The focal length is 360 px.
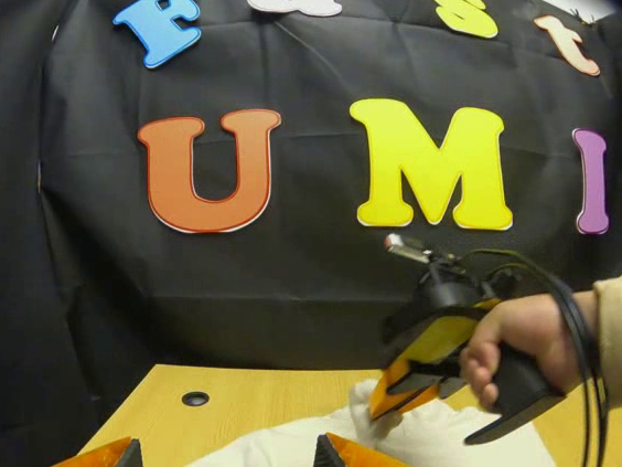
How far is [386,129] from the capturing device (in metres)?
0.684

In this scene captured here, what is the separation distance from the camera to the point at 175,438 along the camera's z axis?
416 millimetres

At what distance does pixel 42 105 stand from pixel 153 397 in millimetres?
848

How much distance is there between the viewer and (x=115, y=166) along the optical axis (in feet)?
2.283

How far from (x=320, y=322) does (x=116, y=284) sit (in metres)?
0.471

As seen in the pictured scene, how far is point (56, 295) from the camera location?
0.667 metres

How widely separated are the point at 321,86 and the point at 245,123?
0.185 meters

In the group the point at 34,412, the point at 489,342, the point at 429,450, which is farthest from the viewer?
the point at 34,412

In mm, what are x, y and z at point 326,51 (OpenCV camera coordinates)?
(60, -462, 691)

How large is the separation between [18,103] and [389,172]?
87.6cm

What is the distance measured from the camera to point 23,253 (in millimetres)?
605

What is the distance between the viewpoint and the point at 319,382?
642 millimetres

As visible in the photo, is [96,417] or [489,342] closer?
[489,342]

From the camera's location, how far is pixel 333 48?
0.691 metres

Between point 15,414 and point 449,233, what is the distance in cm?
108.5

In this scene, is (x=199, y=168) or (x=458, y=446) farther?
(x=199, y=168)

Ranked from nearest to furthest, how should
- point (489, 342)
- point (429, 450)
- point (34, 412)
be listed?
point (489, 342) → point (429, 450) → point (34, 412)

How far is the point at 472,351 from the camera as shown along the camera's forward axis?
0.228 metres

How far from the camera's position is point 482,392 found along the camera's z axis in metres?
0.205

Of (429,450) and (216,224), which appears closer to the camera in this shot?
(429,450)

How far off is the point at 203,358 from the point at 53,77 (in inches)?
35.56

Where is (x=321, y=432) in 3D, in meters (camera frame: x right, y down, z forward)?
(0.030, 0.336, 0.457)

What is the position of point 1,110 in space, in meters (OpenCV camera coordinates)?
(-0.681, -0.389, 0.549)
